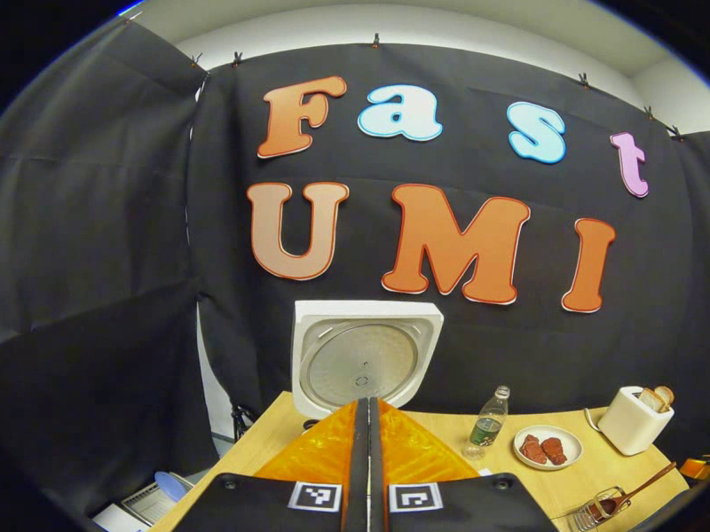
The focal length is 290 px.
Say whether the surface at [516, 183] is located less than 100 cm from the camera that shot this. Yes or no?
Yes
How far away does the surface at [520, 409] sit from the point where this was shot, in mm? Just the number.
692
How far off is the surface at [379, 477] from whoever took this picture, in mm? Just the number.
67
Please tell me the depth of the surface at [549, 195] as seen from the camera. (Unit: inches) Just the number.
24.9
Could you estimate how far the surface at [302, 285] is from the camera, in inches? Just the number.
32.3
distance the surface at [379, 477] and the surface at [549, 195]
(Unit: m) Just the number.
0.833
